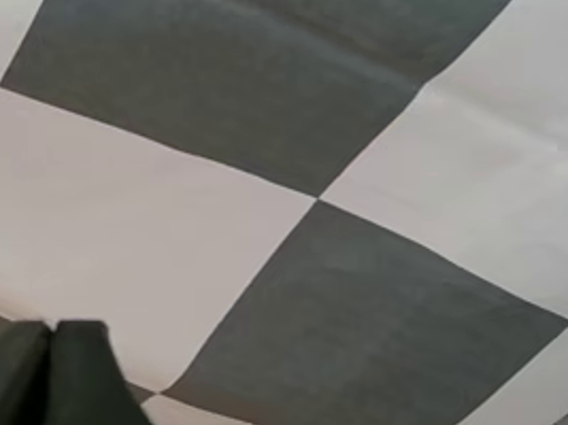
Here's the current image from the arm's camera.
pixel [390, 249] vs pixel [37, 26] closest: Pixel [37, 26].
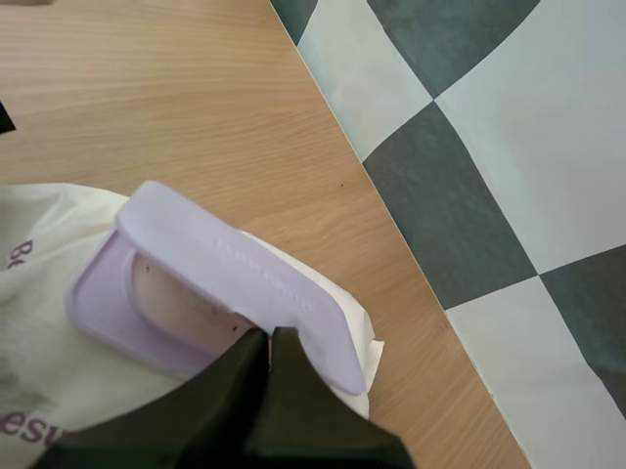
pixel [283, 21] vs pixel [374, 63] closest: Pixel [374, 63].
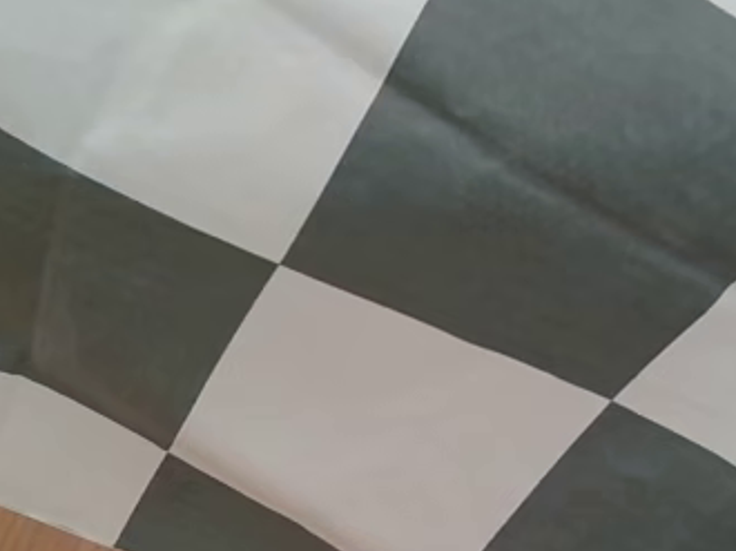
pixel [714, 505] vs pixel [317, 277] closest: Pixel [317, 277].
